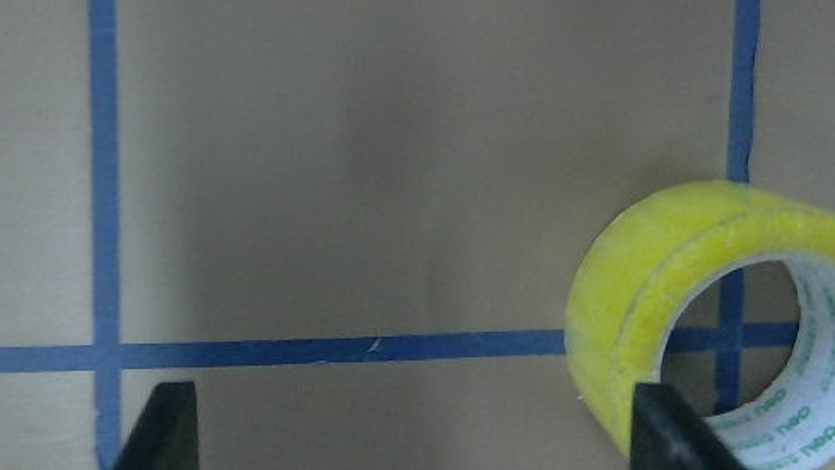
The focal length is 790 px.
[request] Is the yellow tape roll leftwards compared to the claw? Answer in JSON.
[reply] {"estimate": false}
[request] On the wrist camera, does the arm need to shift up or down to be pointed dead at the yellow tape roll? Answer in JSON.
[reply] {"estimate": "down"}
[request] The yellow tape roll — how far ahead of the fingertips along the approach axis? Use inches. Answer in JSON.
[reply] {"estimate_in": 4.8}
